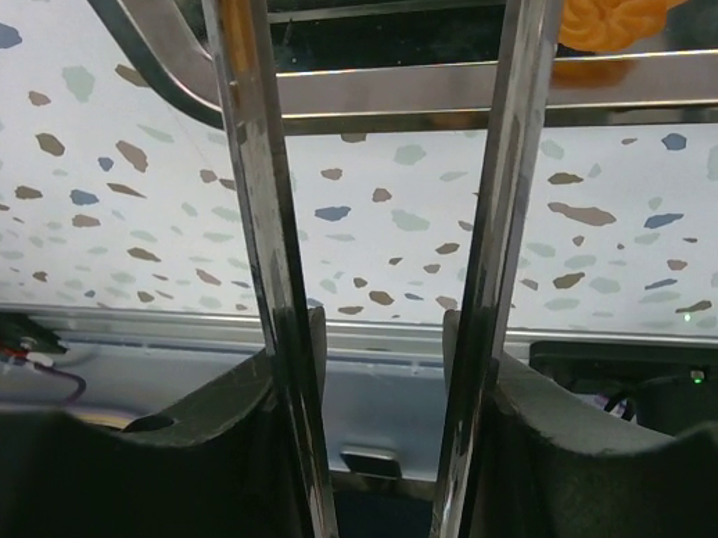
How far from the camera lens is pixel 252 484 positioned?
0.225 ft

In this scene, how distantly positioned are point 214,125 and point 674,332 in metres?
0.28

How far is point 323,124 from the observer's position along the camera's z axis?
0.20 meters

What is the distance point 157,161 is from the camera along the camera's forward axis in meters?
0.25

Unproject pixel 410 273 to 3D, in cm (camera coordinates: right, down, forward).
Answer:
(2.9, 0.3, 30.5)

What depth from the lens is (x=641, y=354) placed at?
13.19 inches

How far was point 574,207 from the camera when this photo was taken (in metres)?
0.23

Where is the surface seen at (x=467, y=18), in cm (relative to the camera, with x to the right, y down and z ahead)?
(3.3, -7.5, 16.1)

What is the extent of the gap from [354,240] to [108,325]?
27.2cm

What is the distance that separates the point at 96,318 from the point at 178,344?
0.219ft

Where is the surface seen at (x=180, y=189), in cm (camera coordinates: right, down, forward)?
(-8.6, -3.9, 26.8)

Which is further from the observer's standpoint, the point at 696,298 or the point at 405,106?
the point at 696,298

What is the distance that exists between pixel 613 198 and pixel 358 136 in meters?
0.11

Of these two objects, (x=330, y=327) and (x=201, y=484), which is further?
(x=330, y=327)

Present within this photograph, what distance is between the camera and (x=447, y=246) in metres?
0.27

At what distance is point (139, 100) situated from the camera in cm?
21.9

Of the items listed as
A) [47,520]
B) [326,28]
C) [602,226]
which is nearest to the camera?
[47,520]

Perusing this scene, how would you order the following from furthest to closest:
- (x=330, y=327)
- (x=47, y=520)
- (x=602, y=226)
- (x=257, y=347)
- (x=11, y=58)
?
(x=257, y=347)
(x=330, y=327)
(x=602, y=226)
(x=11, y=58)
(x=47, y=520)

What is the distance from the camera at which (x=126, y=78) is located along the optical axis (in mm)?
209

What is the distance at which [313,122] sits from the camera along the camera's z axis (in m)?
0.20

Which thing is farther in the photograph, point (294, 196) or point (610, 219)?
point (294, 196)

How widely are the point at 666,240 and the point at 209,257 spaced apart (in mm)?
244
